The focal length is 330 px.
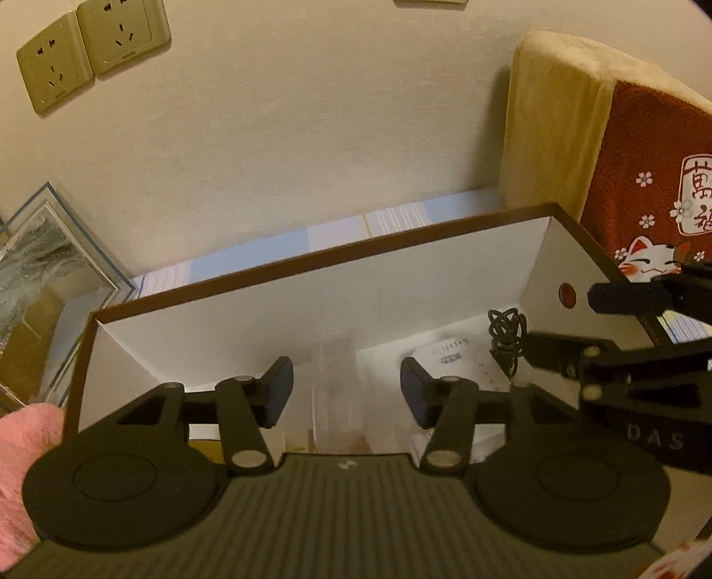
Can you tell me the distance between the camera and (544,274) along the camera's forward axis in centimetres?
23.4

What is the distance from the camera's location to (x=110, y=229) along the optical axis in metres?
0.32

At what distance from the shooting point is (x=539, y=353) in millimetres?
136

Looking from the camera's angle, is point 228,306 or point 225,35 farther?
point 225,35

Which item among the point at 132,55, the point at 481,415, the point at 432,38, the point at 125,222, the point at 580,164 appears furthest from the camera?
the point at 125,222

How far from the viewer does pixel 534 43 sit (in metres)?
0.21

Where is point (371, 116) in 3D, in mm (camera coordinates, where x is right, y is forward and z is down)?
(26, 318, -176)

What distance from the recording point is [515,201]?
1.068ft

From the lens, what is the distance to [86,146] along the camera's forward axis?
24.4 centimetres

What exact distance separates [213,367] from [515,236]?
0.819 ft

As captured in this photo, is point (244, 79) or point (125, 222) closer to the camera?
point (244, 79)

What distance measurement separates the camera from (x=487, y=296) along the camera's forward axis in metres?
0.26

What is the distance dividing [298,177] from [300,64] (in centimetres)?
12.6

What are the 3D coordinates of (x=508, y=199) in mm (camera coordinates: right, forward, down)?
(190, 347, -98)

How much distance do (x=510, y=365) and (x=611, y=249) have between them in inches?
5.05

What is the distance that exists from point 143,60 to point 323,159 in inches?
8.70

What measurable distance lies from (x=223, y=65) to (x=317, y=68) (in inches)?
3.56

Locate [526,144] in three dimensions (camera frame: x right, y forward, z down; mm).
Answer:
(174, 267, -135)

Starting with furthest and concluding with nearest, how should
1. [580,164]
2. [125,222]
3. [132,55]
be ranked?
1. [125,222]
2. [132,55]
3. [580,164]

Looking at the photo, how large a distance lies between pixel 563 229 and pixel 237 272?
221mm

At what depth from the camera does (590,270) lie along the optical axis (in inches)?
7.07

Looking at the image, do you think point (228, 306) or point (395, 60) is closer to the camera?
point (228, 306)

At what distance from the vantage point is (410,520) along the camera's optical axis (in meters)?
0.04
